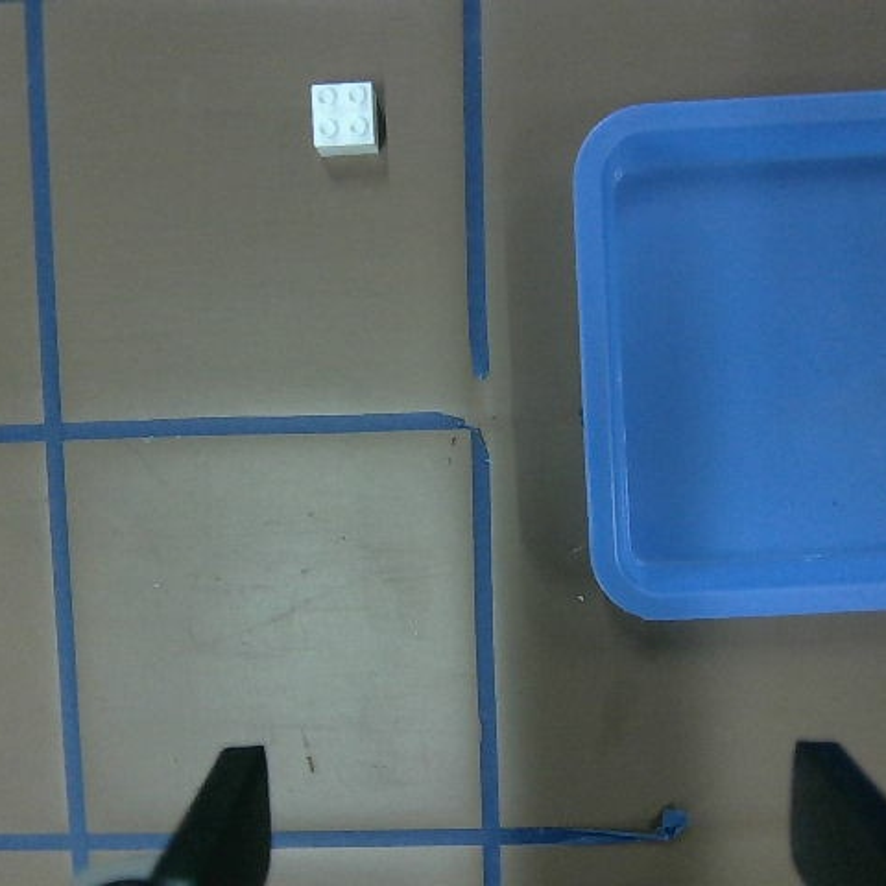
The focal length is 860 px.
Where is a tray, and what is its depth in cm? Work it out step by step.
Location: (818, 272)
Endpoints: (811, 96), (834, 610)
Span in pixels = √((834 − 811)² + (610 − 96)²) = 515 px
True span ≈ 26.2 cm
Distance = focal length × true span / span in pixels = 860 × 26.2 / 515 = 43.8 cm
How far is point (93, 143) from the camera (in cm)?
47.5
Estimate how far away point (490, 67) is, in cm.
46.5
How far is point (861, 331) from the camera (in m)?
0.47
